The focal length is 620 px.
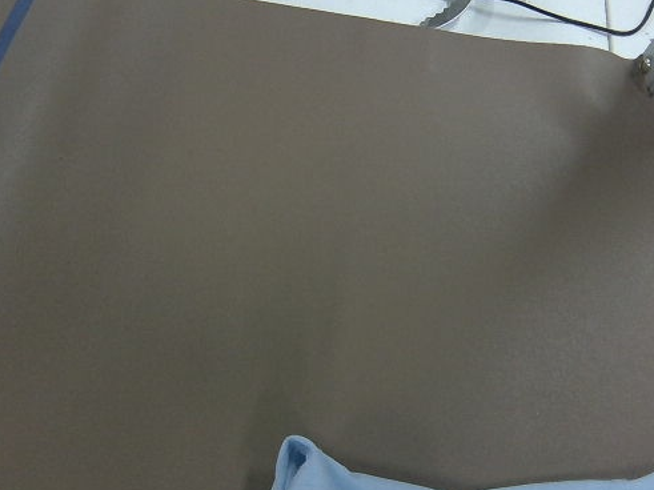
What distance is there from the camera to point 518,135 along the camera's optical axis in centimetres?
34.2

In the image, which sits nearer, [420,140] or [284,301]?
[284,301]

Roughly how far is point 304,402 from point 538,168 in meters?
0.177

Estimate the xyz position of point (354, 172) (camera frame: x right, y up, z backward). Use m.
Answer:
(0.015, 0.038, -0.325)

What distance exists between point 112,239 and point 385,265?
13.2 cm

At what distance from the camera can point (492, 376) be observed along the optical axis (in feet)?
0.917

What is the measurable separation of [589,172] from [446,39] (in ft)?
0.381

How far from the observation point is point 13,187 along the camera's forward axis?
308mm

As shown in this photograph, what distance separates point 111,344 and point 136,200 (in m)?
0.074

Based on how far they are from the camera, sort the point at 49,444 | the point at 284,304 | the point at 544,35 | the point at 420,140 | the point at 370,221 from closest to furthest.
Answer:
the point at 49,444
the point at 284,304
the point at 370,221
the point at 420,140
the point at 544,35

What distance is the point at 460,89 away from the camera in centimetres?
35.4

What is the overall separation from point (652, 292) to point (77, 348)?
0.272 metres

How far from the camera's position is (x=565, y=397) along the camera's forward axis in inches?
10.91

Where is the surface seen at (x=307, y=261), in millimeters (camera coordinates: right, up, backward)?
(-10, -8, -299)

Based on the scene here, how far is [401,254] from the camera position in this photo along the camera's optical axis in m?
0.304

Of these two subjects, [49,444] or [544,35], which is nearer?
[49,444]

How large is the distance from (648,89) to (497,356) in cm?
19.1

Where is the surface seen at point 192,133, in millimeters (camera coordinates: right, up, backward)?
(-71, 59, -329)

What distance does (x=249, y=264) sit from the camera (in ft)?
0.974

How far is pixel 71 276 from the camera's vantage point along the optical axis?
289 mm

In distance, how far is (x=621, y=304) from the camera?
0.299m

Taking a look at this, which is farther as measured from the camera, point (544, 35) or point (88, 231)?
point (544, 35)

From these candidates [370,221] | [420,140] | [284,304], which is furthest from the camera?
[420,140]
